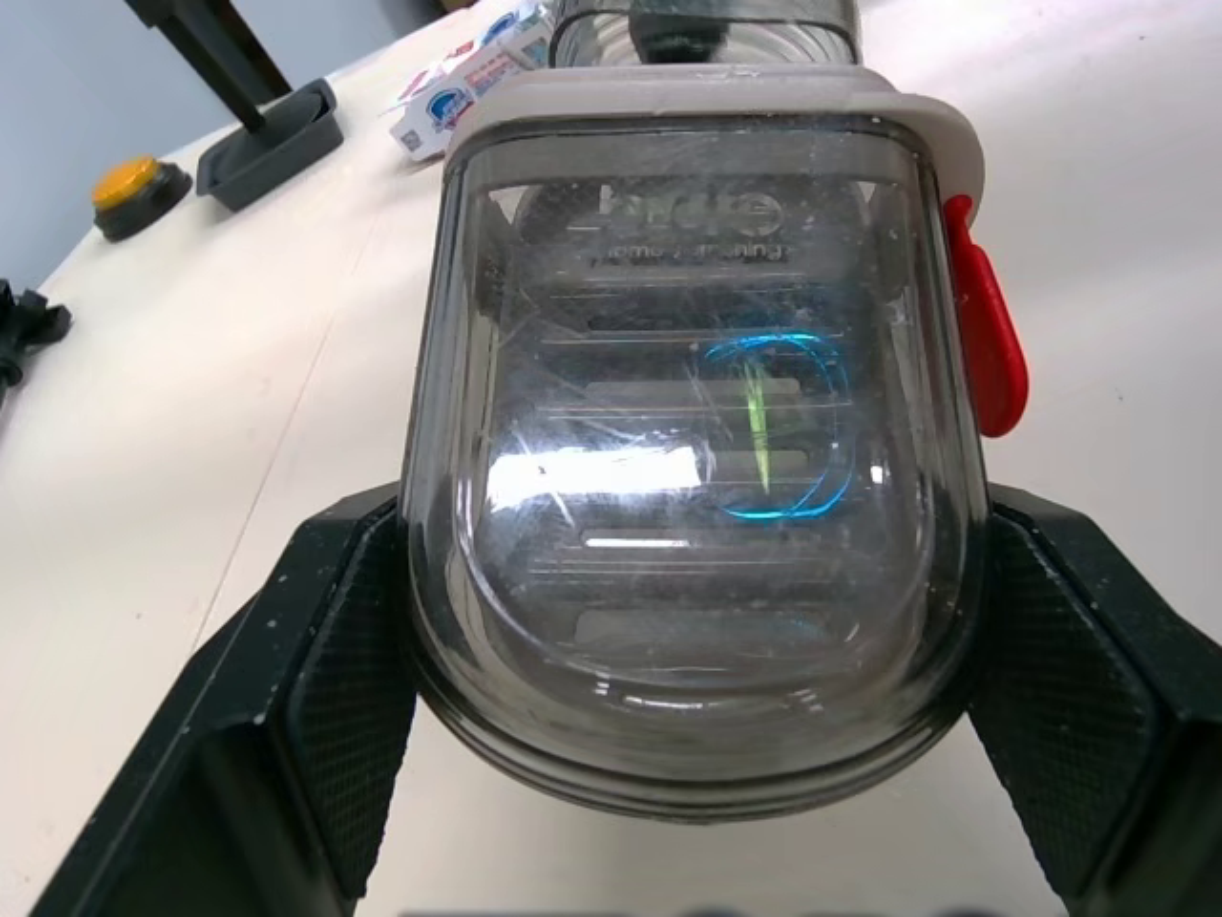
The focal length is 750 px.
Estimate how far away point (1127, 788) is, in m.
0.060
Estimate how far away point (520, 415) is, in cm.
8.5
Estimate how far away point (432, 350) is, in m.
0.090
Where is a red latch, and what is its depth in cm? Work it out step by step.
Location: (984, 344)
Endpoints: (966, 198), (1008, 431)
Size in the image = sqrt((1008 - 966)^2 + (431 - 198)^2) = 237 px
Physical size: about 3.2 cm
Distance = focal length * physical size / size in the image = 750 * 3.2 / 237 = 10.1 cm
